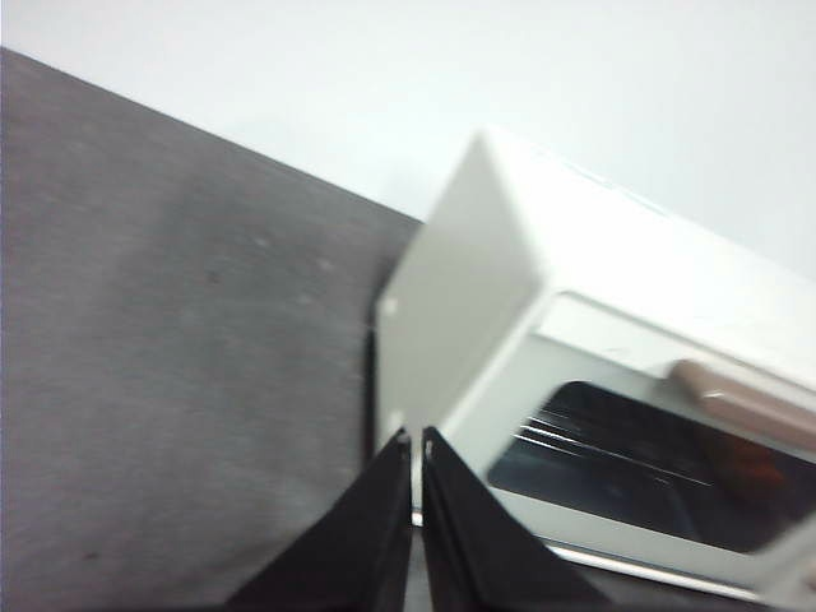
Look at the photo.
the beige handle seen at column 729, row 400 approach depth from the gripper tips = 0.127 m
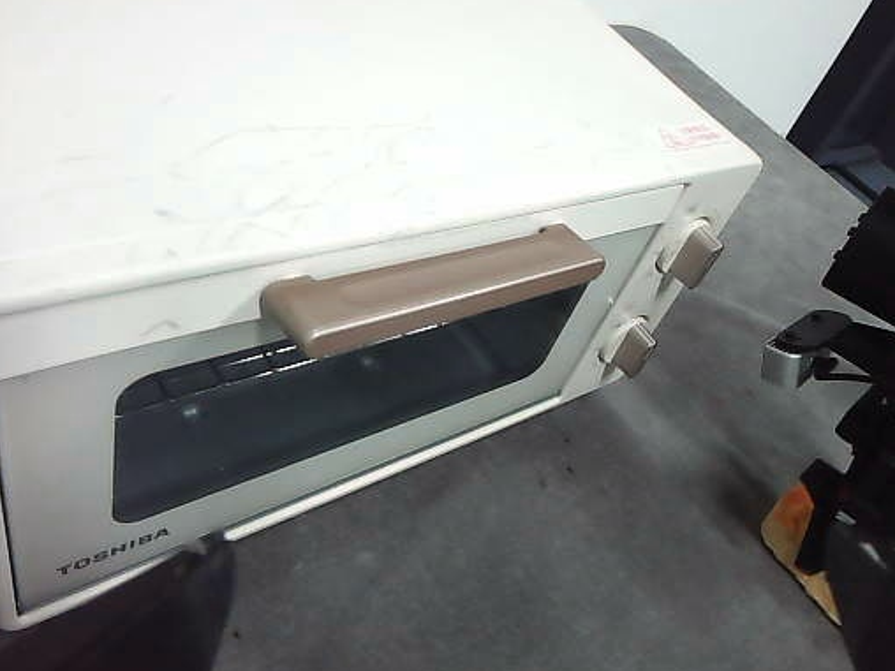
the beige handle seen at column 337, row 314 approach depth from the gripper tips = 0.135 m
